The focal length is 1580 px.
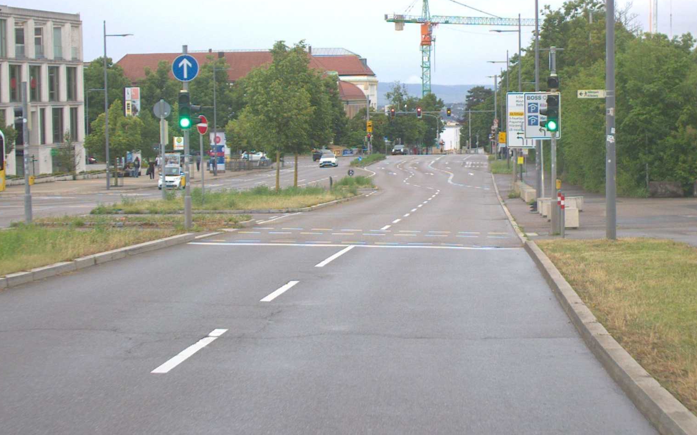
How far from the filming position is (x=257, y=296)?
17.4 meters

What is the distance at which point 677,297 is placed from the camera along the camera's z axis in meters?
16.2

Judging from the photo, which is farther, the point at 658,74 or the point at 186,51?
the point at 658,74

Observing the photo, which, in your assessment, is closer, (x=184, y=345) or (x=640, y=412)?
(x=640, y=412)

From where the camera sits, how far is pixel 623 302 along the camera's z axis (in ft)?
51.9

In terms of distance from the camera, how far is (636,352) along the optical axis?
11.9 metres

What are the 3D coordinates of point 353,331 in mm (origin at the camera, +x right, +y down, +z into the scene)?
(47, 1007, 14104)

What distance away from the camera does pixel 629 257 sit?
2329 cm

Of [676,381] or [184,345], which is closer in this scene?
[676,381]

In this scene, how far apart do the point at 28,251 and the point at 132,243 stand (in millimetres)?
4037

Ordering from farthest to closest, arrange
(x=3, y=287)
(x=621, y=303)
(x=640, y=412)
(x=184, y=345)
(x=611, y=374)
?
(x=3, y=287) > (x=621, y=303) > (x=184, y=345) > (x=611, y=374) > (x=640, y=412)

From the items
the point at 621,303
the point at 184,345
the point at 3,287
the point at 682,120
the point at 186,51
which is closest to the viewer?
the point at 184,345

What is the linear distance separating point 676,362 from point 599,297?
525cm

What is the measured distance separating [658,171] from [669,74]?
4255 mm

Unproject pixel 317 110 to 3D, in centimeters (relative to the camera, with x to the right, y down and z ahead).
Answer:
(-129, -449, 6676)

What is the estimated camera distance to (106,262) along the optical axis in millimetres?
22619

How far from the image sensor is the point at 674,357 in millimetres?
11685

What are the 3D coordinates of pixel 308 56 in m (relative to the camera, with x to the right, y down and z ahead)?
(-1.74, -6.88, 67.76)

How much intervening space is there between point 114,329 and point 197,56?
71.4ft

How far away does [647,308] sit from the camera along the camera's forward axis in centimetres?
1519

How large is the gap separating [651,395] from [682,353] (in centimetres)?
203

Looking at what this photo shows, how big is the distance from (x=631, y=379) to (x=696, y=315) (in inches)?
144

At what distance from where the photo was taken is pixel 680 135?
68069mm
